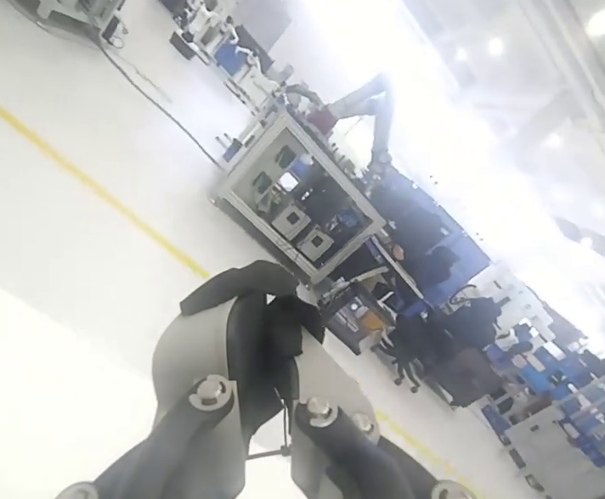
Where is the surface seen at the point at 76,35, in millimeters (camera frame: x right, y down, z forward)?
(-2128, -1935, 3751)

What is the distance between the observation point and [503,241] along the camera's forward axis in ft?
27.231

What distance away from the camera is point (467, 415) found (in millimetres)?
4901

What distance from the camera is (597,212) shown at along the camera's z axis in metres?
8.005

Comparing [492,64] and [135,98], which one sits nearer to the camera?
[135,98]

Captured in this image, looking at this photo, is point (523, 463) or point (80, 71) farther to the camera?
point (523, 463)

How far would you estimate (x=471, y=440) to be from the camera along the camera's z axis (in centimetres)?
415.1

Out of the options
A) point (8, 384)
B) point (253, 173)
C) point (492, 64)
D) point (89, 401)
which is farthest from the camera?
point (492, 64)

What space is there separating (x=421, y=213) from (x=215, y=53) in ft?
19.192

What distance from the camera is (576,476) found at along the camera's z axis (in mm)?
4699

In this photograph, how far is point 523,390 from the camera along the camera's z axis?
643.3cm

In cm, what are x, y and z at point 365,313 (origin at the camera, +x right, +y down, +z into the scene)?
(52.7, 58.0, 322.1)

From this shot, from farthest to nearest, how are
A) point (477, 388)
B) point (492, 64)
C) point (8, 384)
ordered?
1. point (492, 64)
2. point (477, 388)
3. point (8, 384)

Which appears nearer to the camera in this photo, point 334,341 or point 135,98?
point 334,341

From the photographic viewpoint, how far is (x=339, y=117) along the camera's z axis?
352.5 cm

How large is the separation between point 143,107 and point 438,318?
3.545m

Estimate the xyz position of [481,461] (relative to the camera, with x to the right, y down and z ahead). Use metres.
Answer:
(1.884, 2.273, 3.846)

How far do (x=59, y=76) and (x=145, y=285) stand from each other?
6.374 ft

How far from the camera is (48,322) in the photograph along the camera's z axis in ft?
1.176

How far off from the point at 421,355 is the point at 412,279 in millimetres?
817

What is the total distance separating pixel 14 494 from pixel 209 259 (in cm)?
222.7

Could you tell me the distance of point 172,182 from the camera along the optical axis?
2.913 m

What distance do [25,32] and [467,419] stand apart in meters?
5.882
